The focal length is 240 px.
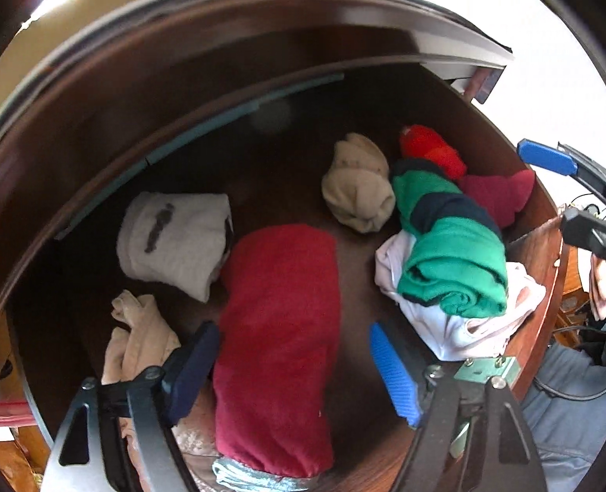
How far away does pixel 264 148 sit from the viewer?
199 millimetres

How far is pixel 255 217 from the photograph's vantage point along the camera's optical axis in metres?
0.173

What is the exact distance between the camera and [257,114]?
0.216m

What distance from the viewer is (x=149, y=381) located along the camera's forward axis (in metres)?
0.057

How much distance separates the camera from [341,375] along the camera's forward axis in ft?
0.459

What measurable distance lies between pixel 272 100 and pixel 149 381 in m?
0.265

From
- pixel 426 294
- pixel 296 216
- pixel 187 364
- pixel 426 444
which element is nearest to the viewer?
pixel 426 444

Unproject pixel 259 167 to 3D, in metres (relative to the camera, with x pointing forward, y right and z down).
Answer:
(0.191, -0.036, -0.066)

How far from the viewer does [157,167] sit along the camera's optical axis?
18.7 centimetres

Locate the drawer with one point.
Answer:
(536, 345)

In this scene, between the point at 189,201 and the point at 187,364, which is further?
the point at 189,201

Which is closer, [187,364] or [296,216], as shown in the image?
[187,364]

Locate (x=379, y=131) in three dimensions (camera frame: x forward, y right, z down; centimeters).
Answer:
(21.8, 7.9, -11.9)

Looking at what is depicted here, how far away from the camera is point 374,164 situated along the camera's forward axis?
167 mm

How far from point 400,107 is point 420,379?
272 mm

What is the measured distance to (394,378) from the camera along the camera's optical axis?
0.078 meters

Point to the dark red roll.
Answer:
(279, 329)

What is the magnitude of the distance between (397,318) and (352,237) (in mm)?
68

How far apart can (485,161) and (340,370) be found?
23.9 centimetres
